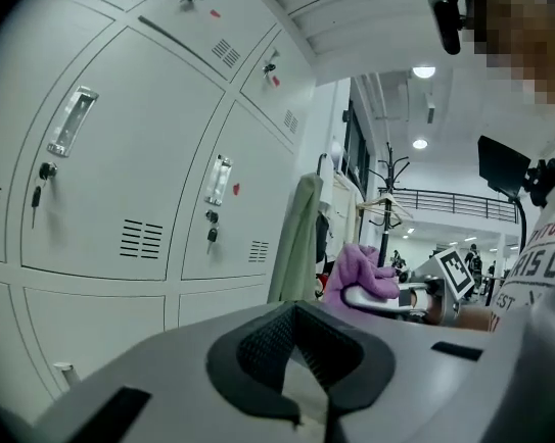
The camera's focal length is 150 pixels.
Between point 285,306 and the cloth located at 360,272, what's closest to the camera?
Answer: Point 285,306.
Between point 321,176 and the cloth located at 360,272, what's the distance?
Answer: 110.2 cm.
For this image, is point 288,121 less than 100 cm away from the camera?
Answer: Yep.
